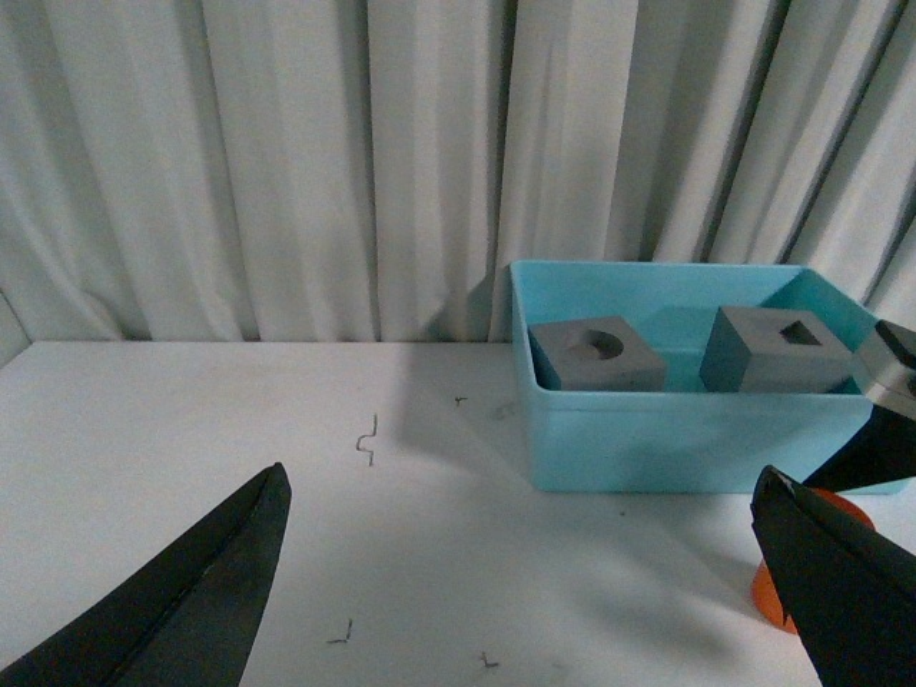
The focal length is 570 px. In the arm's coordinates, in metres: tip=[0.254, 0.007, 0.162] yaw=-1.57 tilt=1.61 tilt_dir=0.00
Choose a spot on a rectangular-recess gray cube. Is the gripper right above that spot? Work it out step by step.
Rectangular-recess gray cube: at (762, 349)
Where the gripper would land: below the picture
Error right in the picture ~ 0.250 m
Error up in the picture ~ 0.334 m
Picture right, in the arm's axes = (cos(yaw), sin(yaw)) = (cos(-1.57), sin(-1.57)) = (0.001, -1.000)
Picture up, in the arm's axes = (-sin(yaw), cos(yaw)) = (1.000, 0.001)
Move = error right * picture right + error up * picture up = 0.250 * (0.001, -1.000) + 0.334 * (1.000, 0.001) = (0.334, -0.250) m
New position = tip + move = (0.254, 0.007) + (0.334, -0.250) = (0.588, -0.243) m
Distance to move = sqrt(0.334**2 + (-0.250)**2) = 0.417 m
Lined up (within 0.02 m)? 0.417 >= 0.02, so no
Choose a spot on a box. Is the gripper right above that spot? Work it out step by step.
Box: at (684, 437)
Where the gripper would land: below the picture
Error right in the picture ~ 0.163 m
Error up in the picture ~ 0.254 m
Picture right, in the arm's axes = (cos(yaw), sin(yaw)) = (cos(-1.57), sin(-1.57)) = (0.001, -1.000)
Picture up, in the arm's axes = (-sin(yaw), cos(yaw)) = (1.000, 0.001)
Move = error right * picture right + error up * picture up = 0.163 * (0.001, -1.000) + 0.254 * (1.000, 0.001) = (0.254, -0.163) m
New position = tip + move = (0.254, 0.007) + (0.254, -0.163) = (0.508, -0.156) m
Distance to move = sqrt(0.254**2 + (-0.163)**2) = 0.302 m
Lined up (within 0.02 m)? 0.302 >= 0.02, so no
